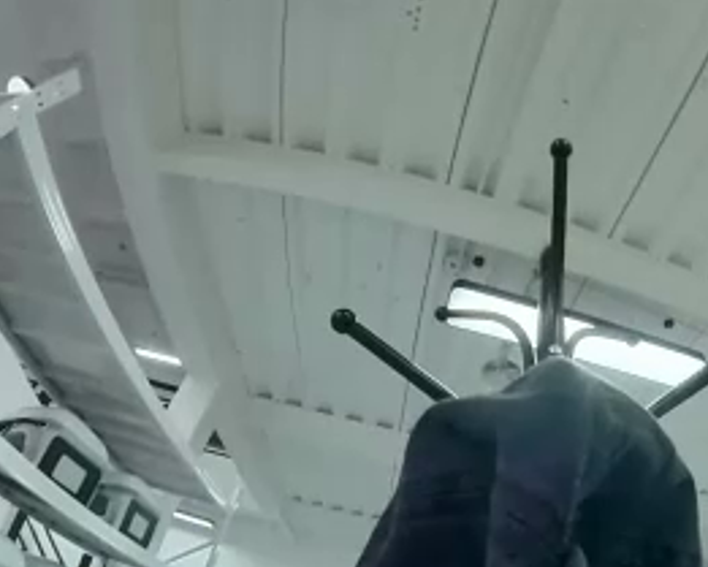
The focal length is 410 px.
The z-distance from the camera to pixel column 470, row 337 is 2.10 m.
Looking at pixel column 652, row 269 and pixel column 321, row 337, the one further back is pixel column 321, row 337.
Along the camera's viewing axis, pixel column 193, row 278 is 2.23 m out.
